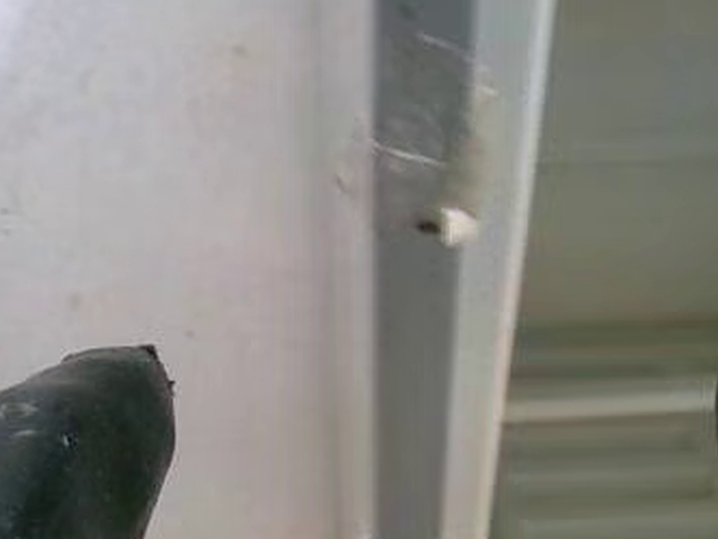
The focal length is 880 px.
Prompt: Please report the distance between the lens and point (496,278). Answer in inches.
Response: 7.0

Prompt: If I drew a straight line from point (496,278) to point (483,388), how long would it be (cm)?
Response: 3.0

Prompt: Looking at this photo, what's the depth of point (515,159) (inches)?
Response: 6.5

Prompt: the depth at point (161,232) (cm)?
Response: 68.7

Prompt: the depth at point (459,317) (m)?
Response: 0.181

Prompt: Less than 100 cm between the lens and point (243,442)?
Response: Yes.

